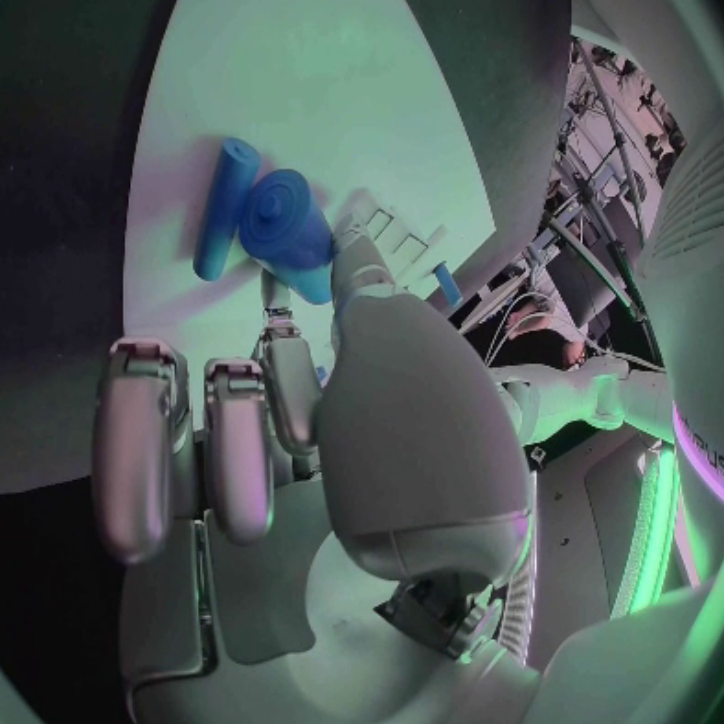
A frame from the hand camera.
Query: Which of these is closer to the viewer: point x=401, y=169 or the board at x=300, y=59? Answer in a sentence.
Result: It looks like the board at x=300, y=59 is nearer.
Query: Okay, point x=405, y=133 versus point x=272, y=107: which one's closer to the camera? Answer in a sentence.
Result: The nearer one is point x=272, y=107.
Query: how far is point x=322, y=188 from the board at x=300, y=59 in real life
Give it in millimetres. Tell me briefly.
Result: About 55 millimeters, straight-line.
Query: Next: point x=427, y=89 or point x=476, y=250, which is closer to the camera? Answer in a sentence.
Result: Point x=427, y=89 is nearer the lens.
